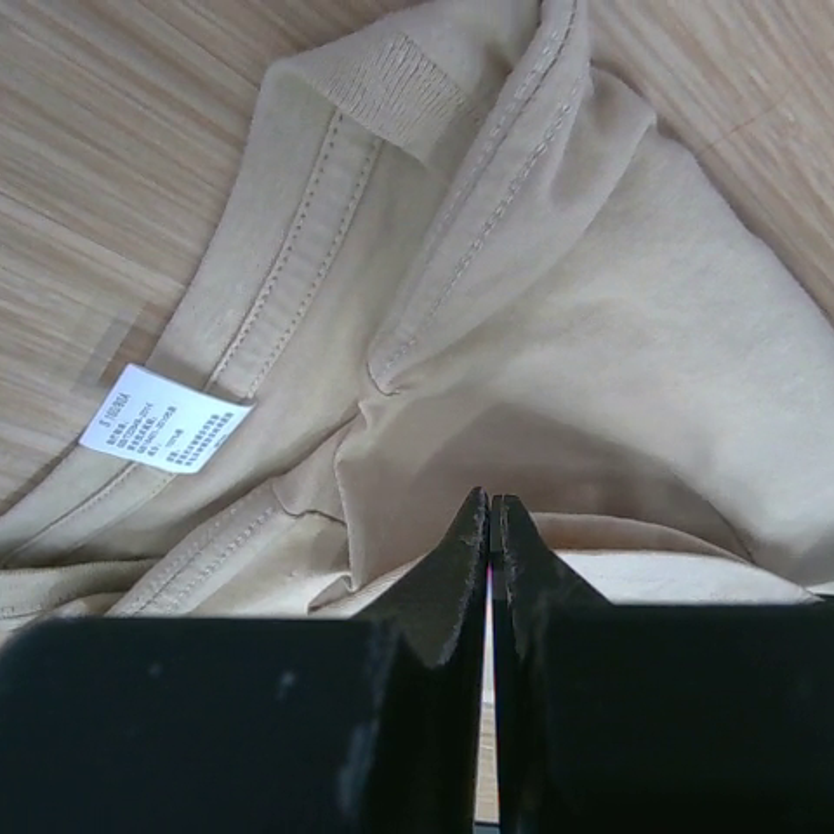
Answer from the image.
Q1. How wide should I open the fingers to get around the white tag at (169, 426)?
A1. Close to 2.9 centimetres.

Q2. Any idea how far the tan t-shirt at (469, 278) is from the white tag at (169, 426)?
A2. Roughly 8.6 centimetres.

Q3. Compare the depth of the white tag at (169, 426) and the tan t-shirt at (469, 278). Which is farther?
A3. The white tag is the more distant one.

